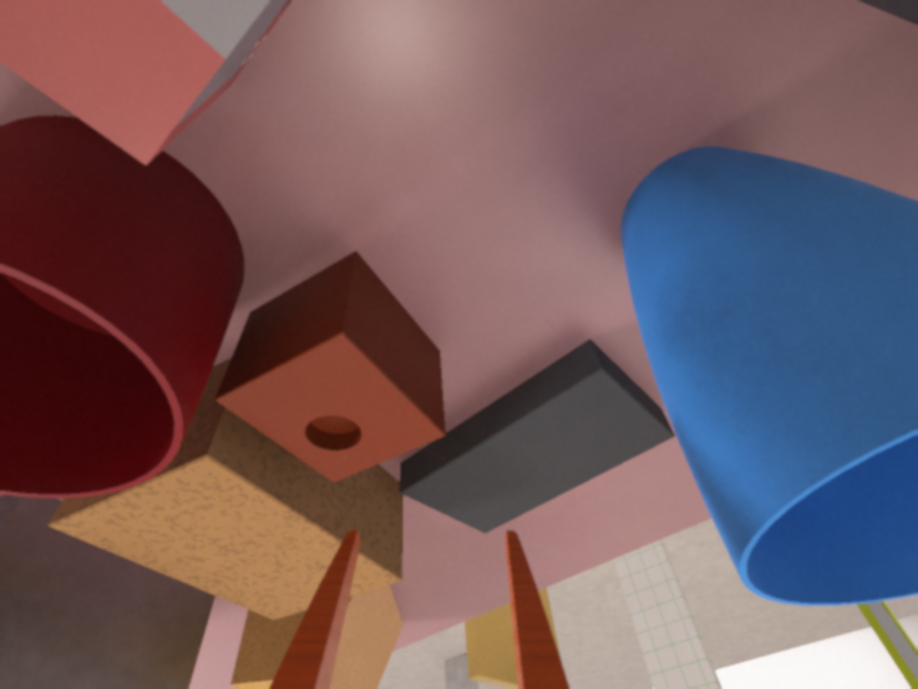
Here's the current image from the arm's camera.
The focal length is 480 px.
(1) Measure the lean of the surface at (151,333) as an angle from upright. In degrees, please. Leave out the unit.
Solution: 0
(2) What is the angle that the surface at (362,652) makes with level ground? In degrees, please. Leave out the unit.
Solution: 65
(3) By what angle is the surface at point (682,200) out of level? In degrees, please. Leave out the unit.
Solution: 79
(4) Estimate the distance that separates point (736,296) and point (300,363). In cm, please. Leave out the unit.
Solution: 13
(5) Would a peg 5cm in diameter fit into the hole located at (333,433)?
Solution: No
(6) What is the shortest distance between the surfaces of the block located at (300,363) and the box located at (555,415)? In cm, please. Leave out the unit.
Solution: 5
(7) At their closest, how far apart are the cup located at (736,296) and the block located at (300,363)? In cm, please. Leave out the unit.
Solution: 9
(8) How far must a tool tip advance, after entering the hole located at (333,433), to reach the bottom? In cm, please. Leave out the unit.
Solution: 1
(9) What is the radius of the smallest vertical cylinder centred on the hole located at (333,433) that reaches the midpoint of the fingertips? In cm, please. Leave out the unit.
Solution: 5
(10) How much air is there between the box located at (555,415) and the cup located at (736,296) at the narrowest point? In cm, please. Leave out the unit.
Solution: 4
